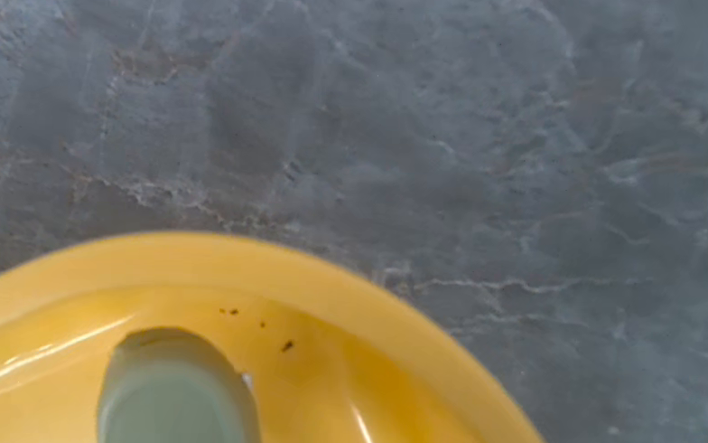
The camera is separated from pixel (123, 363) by 79 mm.
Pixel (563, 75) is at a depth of 141 mm.
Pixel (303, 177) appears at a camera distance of 135 mm.
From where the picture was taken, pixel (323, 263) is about 137 mm away.
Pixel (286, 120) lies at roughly 133 mm from the camera.
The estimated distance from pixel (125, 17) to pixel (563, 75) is 93 mm.
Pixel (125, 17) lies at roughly 126 mm from the camera.
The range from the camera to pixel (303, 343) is 135 mm.
